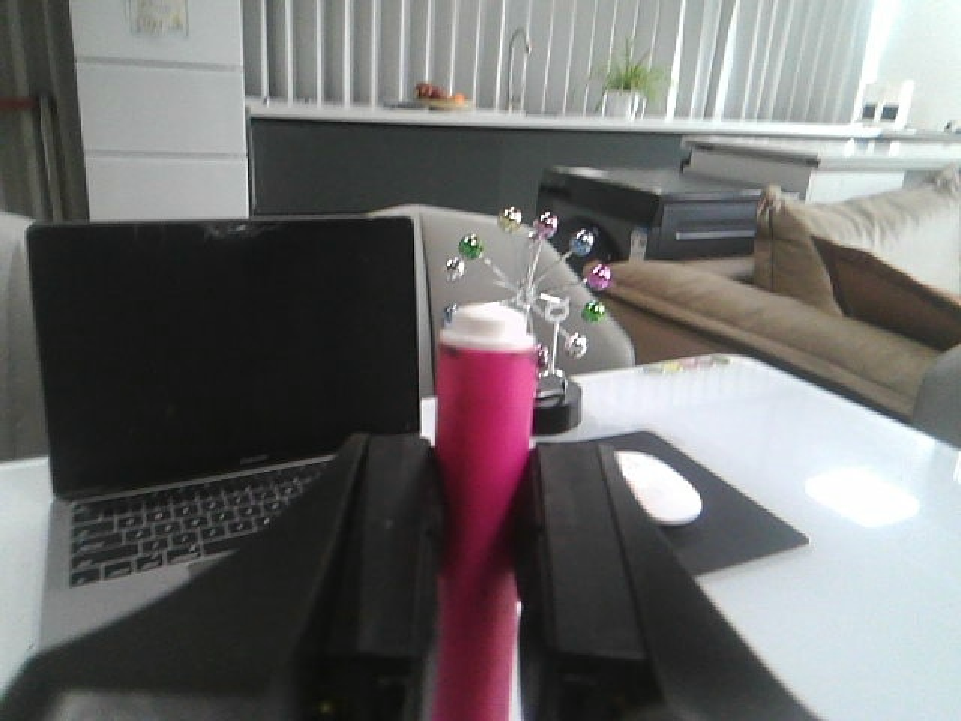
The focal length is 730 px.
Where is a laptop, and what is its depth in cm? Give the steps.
Position in the image: (218, 352)
Edge pixels: (49, 435), (419, 422)
Apparent size = sqrt((419 - 49)^2 + (435 - 422)^2) = 370 px
Real size: about 29.6 cm
Depth = focal length * real size / apparent size = 730 * 29.6 / 370 = 58.4 cm
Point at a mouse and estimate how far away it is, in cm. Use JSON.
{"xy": [665, 494], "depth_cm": 58.8}
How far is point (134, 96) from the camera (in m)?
2.690
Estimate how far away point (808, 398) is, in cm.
86.0
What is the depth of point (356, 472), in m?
0.102
